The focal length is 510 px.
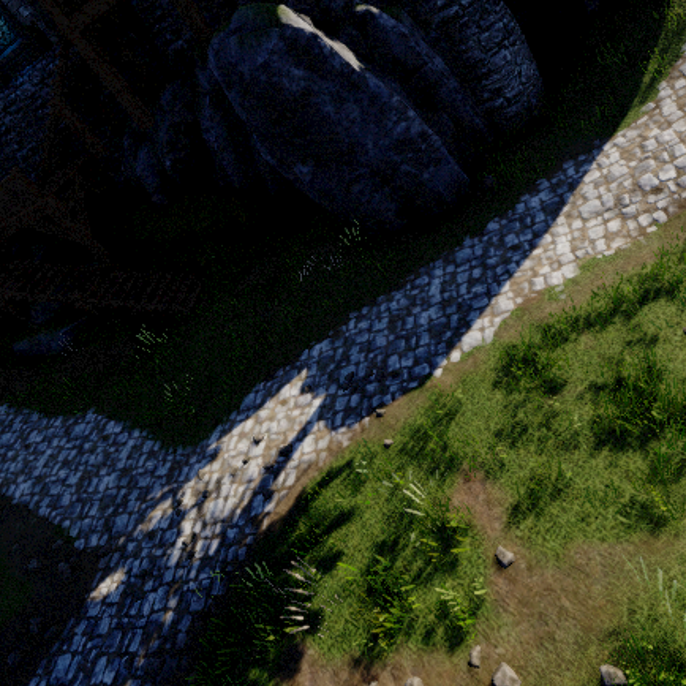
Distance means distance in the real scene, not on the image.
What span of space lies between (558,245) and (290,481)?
7266 millimetres

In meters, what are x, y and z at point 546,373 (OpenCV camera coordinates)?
(3.45, 0.51, 8.61)

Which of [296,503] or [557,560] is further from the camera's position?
[296,503]

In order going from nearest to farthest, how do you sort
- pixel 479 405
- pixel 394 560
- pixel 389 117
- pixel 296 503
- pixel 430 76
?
pixel 394 560, pixel 479 405, pixel 296 503, pixel 389 117, pixel 430 76

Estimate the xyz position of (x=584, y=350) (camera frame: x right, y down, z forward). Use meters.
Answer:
(4.07, 0.11, 8.55)

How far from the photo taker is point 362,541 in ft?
27.1

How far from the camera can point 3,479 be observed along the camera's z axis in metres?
13.9

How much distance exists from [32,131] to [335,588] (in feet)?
60.1

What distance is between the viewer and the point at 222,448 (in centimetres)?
1158

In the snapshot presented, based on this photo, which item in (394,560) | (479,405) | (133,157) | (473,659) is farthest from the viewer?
(133,157)

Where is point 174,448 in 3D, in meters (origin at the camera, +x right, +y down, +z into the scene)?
(-4.12, 2.56, 12.41)

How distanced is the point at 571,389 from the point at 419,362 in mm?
2994

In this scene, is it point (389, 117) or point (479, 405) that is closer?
point (479, 405)

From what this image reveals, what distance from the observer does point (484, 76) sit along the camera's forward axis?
44.5ft

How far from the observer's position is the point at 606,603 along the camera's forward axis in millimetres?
6117

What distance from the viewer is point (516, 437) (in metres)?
8.12

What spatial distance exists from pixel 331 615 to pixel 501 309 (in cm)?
632

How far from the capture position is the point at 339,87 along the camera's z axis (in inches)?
436

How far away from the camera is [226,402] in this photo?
41.5 ft

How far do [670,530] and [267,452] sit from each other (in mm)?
7169

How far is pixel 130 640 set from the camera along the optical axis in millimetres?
9276

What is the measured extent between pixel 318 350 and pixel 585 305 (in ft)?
19.4

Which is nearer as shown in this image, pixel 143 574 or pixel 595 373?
pixel 595 373
